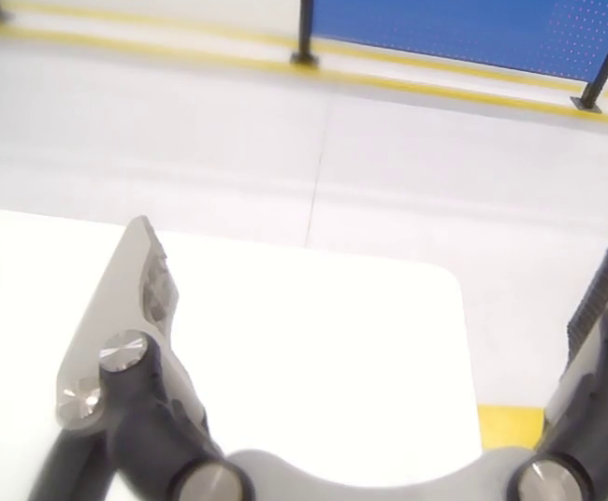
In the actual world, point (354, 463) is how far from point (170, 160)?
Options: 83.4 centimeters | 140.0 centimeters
140.0 centimeters

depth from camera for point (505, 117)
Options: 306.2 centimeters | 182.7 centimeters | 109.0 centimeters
182.7 centimeters

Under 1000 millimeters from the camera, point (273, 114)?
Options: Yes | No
No

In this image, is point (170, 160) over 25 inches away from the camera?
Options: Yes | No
Yes

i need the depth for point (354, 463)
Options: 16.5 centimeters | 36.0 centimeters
36.0 centimeters

